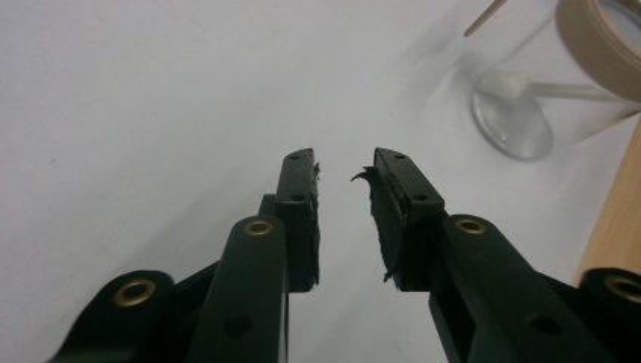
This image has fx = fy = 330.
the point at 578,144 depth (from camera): 26.5 cm
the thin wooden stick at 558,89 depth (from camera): 19.1 cm
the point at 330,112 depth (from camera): 21.5 cm
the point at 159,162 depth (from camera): 17.5 cm
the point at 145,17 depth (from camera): 20.7 cm
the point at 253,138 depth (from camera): 19.4 cm
